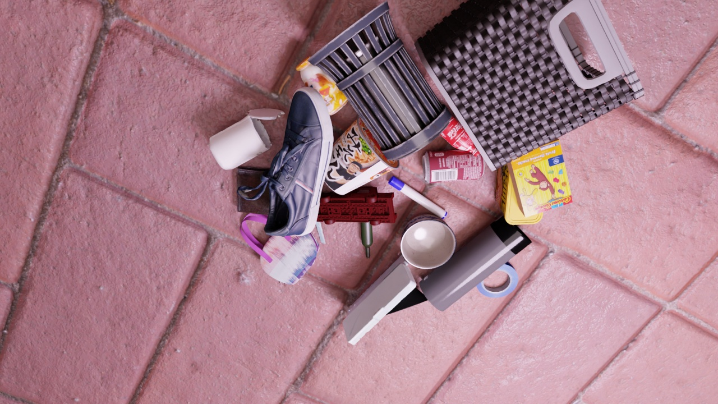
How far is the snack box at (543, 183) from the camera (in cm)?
93.4
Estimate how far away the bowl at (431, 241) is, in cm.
108.9
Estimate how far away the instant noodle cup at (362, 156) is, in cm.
99.2
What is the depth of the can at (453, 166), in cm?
102.1
